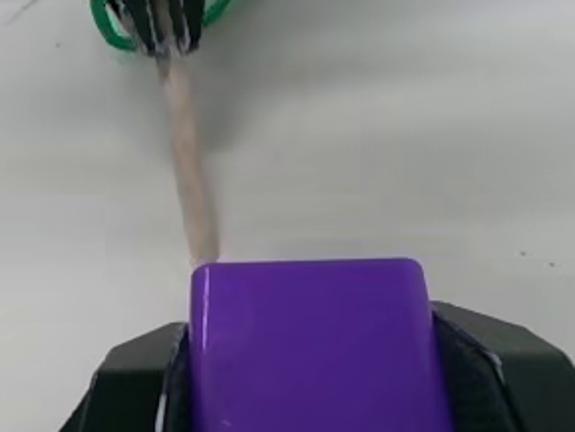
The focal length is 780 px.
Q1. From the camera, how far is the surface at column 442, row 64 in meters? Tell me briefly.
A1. 0.150 m, roughly.

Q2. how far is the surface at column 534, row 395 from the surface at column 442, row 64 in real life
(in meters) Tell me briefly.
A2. Approximately 0.090 m.

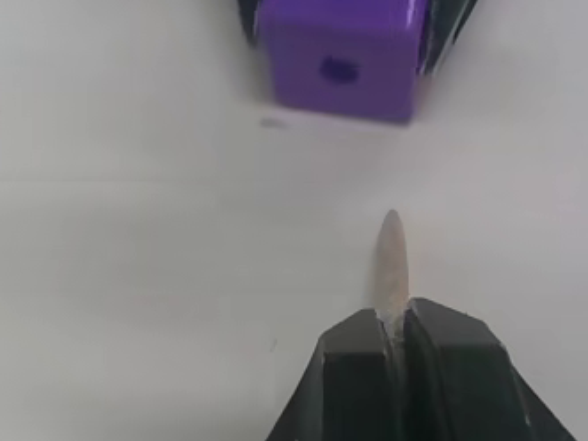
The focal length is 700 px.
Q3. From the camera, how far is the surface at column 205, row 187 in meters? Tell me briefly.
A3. 0.141 m, roughly.

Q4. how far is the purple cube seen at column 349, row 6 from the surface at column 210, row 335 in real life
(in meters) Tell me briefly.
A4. Approximately 0.062 m.

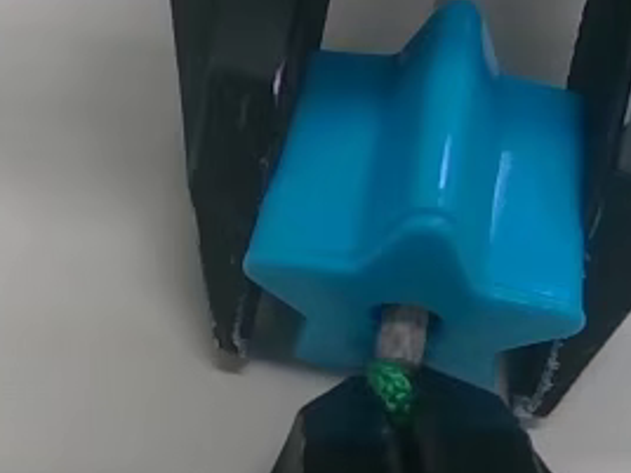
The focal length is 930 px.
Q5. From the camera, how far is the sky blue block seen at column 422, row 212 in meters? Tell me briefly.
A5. 0.083 m, roughly.

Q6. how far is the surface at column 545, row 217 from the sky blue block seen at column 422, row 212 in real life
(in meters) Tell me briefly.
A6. Approximately 0.016 m.

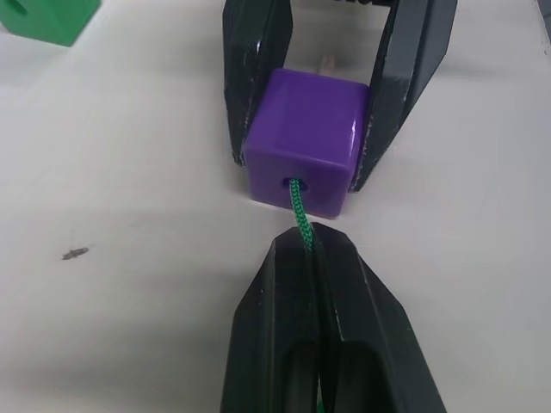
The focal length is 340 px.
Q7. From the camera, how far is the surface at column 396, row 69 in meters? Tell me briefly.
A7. 0.082 m, roughly.

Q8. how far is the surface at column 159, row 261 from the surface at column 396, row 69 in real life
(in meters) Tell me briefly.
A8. Approximately 0.085 m.

